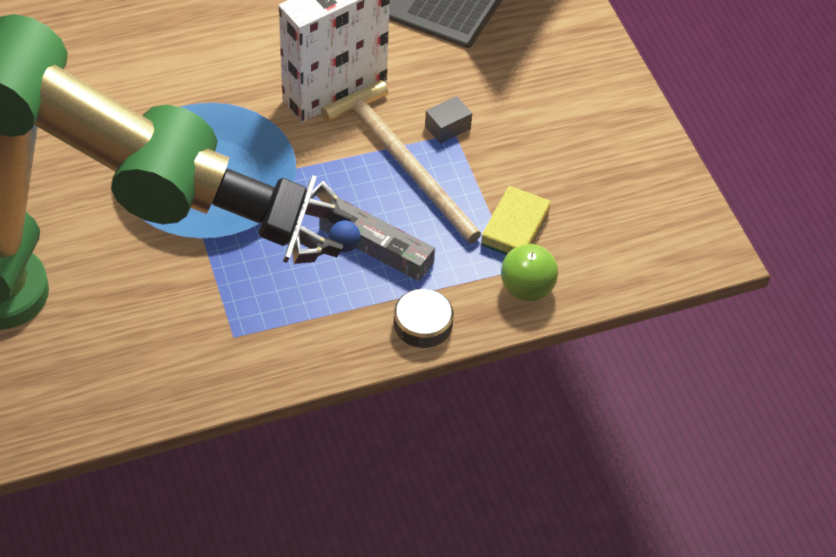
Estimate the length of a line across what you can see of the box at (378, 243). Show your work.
Physical size ≈ 5.3 cm
Opposite edges: (372, 256), (389, 224)
Size in pixels = √((389 − 372)² + (256 − 224)²) = 36 px
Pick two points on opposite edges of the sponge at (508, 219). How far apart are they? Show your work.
Physical size ≈ 7.4 cm
Opposite edges: (493, 211), (537, 234)
Size in pixels = √((537 − 493)² + (234 − 211)²) = 50 px
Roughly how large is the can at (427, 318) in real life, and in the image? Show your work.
Physical size ≈ 8.4 cm
Opposite edges: (394, 318), (453, 318)
Size in pixels = 453 − 394 = 59 px
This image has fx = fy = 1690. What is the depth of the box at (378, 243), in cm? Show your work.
Distance from the camera = focal length × physical size ÷ size in pixels = 1690 × 5.3 ÷ 36 = 248.8 cm
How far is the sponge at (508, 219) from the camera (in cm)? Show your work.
Distance from the camera = focal length × physical size ÷ size in pixels = 1690 × 7.4 ÷ 50 = 250.1 cm
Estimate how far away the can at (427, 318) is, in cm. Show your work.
Distance from the camera = focal length × physical size ÷ size in pixels = 1690 × 8.4 ÷ 59 = 240.6 cm
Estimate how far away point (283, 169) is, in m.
2.579
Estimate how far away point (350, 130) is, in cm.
265.6
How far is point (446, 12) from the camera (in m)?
2.803
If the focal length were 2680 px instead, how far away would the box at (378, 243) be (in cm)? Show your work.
Distance from the camera = focal length × physical size ÷ size in pixels = 2680 × 5.3 ÷ 36 = 394.6 cm
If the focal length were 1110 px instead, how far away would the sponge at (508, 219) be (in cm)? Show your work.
Distance from the camera = focal length × physical size ÷ size in pixels = 1110 × 7.4 ÷ 50 = 164.3 cm
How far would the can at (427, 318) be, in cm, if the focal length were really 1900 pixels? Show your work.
Distance from the camera = focal length × physical size ÷ size in pixels = 1900 × 8.4 ÷ 59 = 270.5 cm
